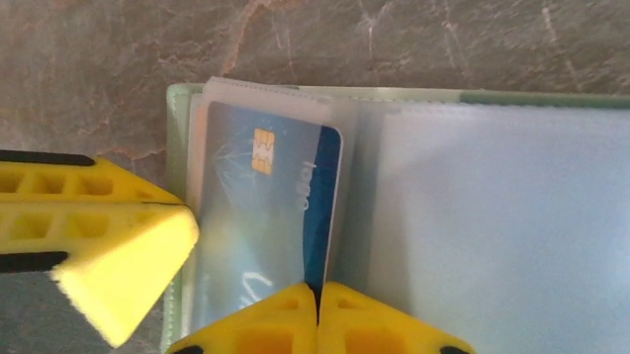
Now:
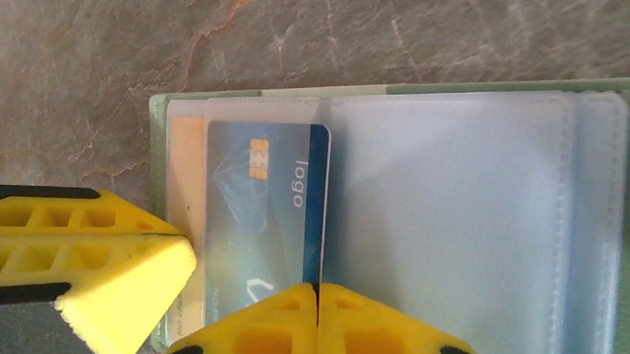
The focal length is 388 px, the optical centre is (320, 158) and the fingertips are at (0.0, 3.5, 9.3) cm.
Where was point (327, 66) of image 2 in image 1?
[439, 59]
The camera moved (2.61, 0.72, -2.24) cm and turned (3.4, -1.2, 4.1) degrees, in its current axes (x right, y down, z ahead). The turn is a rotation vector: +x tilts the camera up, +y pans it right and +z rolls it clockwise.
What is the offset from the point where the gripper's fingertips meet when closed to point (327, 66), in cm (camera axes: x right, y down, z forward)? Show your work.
Match in image 1: (439, 59)
Lens distortion: small
Without the rotation = (439, 59) rotated by (-3.4, 1.2, -4.1) degrees = (440, 74)
Disparity in x = 440 − 327 = 113 px
Pixels from centre = 440 − 320 = 120 px
Depth = (focal length × move right − pixels from centre × move ahead) / disparity = (388 × 2.61 − 120 × (-2.24)) / 113 = (1012.68 − (-268.8)) / 113 = 1281.48 / 113 = 11.3 cm
Right of the camera = (x − centre x) × depth / focal length = (327 − 320) × 11.3 / 388 = 0.2 cm
Down from the camera = (y − centre y) × depth / focal length = (66 − 158) × 11.3 / 388 = -2.7 cm
Offset = (right, down, depth) − fingertips = (0.2, -2.7, 11.3) − (0.0, 3.5, 9.3) = (0.2, -6.2, 2.0) cm
Would closing now pinch that exact spot? no
